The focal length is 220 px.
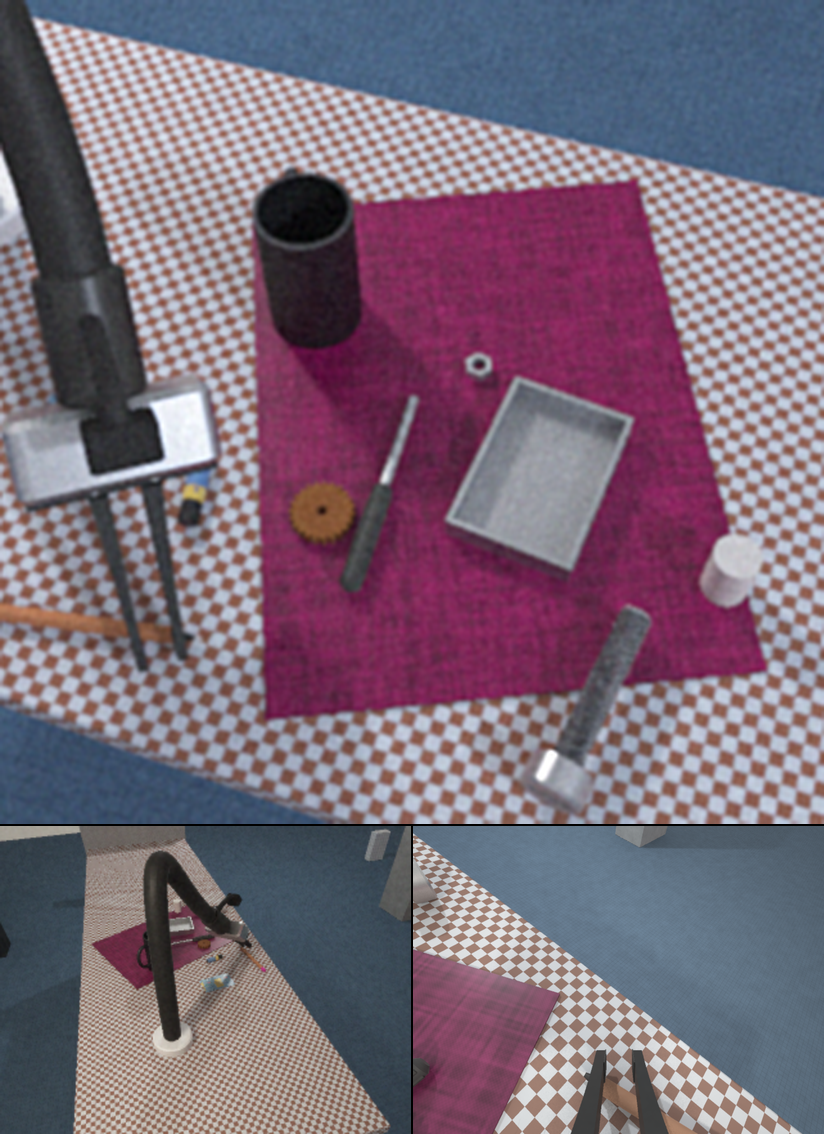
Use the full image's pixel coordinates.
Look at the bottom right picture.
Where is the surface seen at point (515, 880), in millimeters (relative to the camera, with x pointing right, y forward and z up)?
(-652, 1430, 638)

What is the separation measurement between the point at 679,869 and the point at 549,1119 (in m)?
1.977

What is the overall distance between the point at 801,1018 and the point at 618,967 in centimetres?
96.8

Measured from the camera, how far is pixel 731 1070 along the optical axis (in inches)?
37.08

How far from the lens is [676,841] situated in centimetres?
204.7

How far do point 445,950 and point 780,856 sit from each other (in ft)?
9.438

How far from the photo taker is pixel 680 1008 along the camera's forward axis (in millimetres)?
1073

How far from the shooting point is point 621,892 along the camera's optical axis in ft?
4.962

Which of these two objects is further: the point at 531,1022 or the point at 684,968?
the point at 684,968

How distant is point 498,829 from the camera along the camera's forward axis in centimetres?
173.2

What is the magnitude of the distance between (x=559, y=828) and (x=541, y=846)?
341 mm

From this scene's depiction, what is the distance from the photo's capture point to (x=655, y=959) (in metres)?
1.225

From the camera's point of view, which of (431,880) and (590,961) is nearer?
(431,880)

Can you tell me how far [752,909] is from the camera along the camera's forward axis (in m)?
1.618

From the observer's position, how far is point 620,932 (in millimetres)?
1304

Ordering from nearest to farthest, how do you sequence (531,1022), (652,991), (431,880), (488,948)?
(531,1022) → (488,948) → (431,880) → (652,991)

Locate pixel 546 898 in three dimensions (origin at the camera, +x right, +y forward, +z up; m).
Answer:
(-0.442, 1.374, 0.501)

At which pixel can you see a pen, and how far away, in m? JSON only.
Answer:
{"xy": [631, 1105], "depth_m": 0.139}
